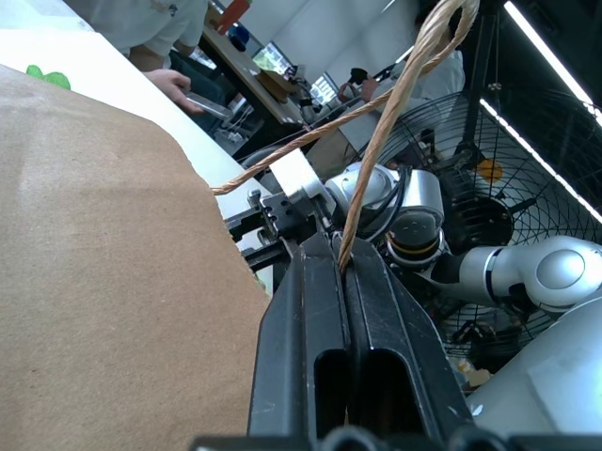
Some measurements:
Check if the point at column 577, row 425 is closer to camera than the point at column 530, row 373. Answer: yep
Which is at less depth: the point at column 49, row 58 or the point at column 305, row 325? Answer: the point at column 305, row 325
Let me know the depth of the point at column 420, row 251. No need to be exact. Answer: 0.39 metres
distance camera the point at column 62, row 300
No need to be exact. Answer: 0.13 metres
